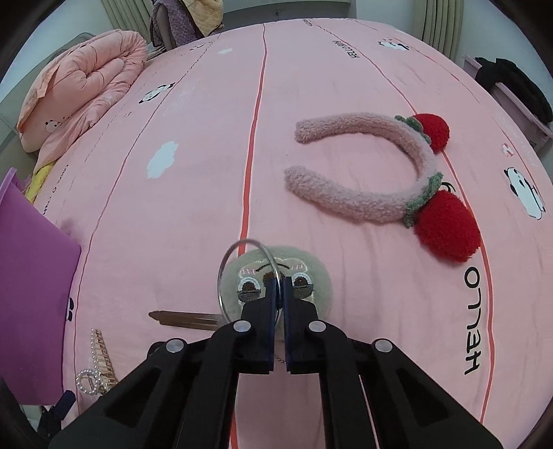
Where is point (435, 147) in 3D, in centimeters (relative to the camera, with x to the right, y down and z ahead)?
(18.4, -10.3, 18.2)

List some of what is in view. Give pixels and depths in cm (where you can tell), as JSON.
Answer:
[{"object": "thin silver ring", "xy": [242, 276]}, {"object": "beige plush face brooch", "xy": [319, 277], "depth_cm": 13.3}, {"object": "brown snap hair clip", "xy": [187, 318], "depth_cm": 16.2}, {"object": "folded pink quilt", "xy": [83, 86]}]

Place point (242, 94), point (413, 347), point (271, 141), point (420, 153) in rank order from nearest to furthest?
point (413, 347) < point (420, 153) < point (271, 141) < point (242, 94)

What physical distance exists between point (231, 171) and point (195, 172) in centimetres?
4.9

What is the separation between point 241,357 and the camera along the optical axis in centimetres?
6.7

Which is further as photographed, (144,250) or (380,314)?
(144,250)

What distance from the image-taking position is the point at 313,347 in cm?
7.1

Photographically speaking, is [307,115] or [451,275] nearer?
[451,275]

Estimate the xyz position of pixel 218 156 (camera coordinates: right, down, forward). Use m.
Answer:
(-0.075, -0.099, 0.246)

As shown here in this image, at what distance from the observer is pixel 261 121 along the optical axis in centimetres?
26.4

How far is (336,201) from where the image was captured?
168mm

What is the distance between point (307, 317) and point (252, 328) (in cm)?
2.5

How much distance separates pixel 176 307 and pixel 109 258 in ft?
0.44

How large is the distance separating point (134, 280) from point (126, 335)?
2.44 inches

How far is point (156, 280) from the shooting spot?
7.26 inches

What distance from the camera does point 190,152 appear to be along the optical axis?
0.26 metres

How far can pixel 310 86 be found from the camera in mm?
294

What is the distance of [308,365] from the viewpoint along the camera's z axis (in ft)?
0.21
